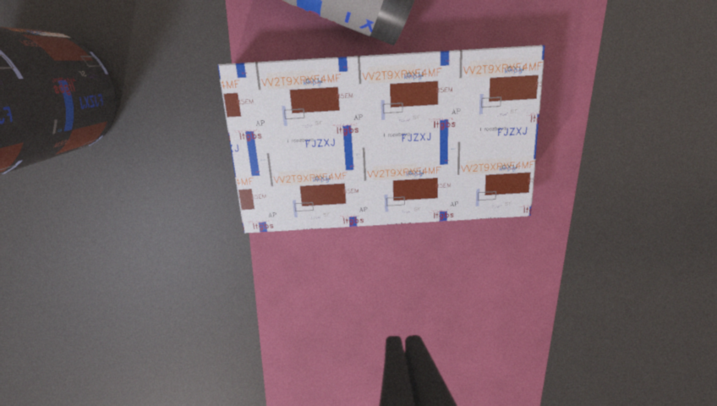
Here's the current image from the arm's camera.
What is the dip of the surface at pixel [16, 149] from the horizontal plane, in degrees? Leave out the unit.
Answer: 90
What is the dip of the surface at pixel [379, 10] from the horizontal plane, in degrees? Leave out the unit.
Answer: 33
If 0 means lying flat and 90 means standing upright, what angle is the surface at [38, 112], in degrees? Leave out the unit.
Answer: 90
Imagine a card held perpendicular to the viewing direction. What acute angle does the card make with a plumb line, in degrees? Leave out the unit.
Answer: 71
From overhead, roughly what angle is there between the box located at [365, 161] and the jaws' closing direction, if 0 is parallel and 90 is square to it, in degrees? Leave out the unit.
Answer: 2
